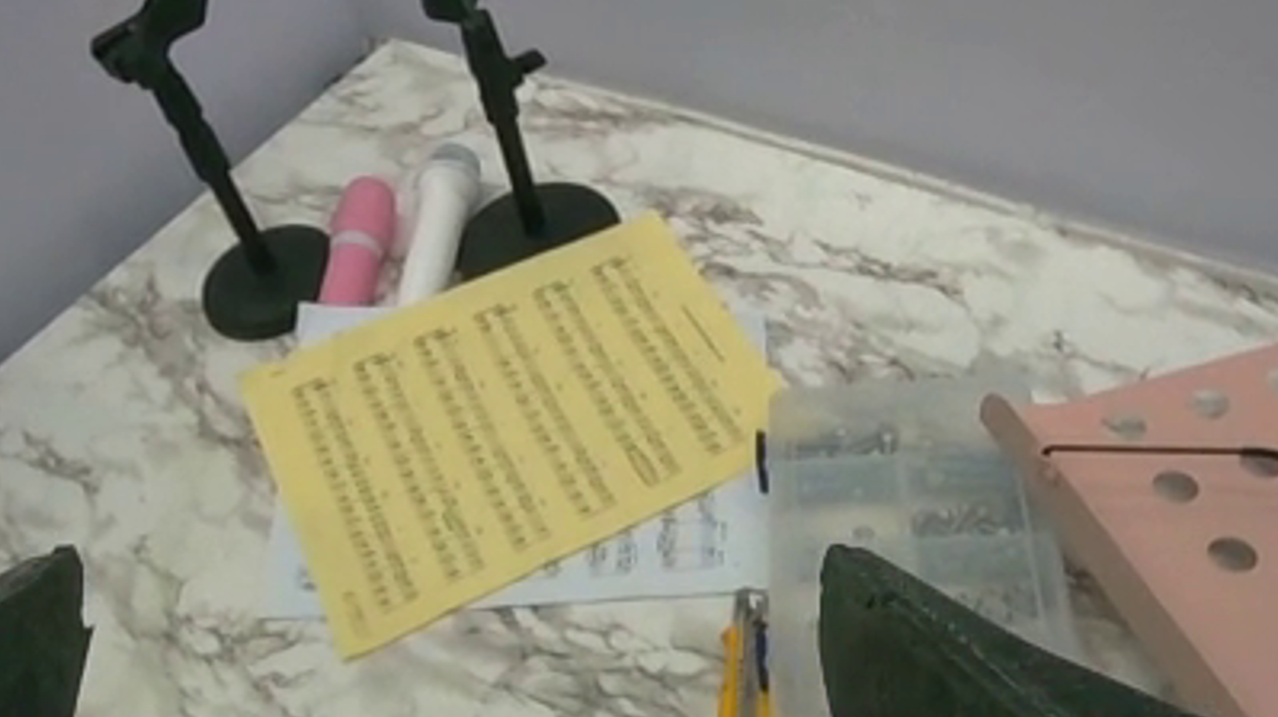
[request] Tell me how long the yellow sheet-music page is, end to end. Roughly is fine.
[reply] about 297 millimeters
